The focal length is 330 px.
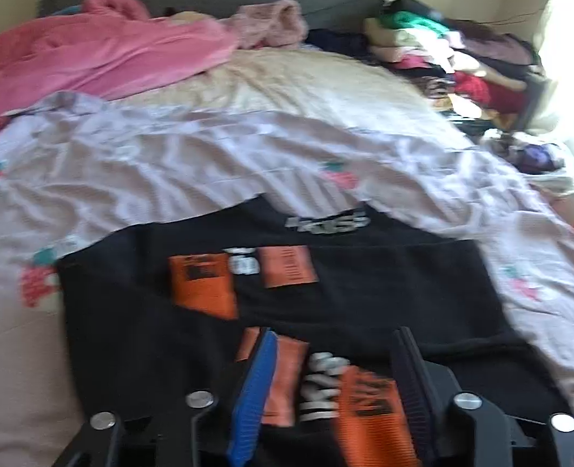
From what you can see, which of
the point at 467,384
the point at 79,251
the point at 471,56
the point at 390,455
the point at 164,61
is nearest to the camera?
the point at 390,455

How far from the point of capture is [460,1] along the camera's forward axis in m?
1.786

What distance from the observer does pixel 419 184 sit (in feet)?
1.502

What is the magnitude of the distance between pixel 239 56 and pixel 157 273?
1.162 metres

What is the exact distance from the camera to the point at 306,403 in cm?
19.7

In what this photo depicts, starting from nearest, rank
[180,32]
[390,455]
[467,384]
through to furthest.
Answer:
[390,455]
[467,384]
[180,32]

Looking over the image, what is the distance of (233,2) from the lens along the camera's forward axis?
60.24 inches

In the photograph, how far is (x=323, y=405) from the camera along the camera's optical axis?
0.196m

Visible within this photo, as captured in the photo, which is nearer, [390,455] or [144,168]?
[390,455]

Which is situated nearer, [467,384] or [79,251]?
[467,384]

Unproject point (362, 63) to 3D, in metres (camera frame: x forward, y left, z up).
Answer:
(1.450, -0.340, 0.839)

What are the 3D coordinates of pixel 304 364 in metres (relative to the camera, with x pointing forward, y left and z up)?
(0.220, -0.011, -0.091)

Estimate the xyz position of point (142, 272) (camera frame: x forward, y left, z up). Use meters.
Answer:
(0.268, 0.126, -0.031)

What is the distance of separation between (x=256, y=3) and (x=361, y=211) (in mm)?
1751

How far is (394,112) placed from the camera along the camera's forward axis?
0.882m

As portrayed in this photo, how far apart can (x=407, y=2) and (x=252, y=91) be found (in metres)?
1.258

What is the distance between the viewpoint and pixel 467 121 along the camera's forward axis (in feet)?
4.943

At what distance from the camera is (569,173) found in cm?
115.9

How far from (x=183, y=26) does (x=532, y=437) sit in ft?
3.819

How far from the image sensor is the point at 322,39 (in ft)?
5.241

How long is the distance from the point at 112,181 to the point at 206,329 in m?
0.250

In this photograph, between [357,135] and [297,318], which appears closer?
[297,318]

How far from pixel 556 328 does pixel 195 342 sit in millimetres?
391
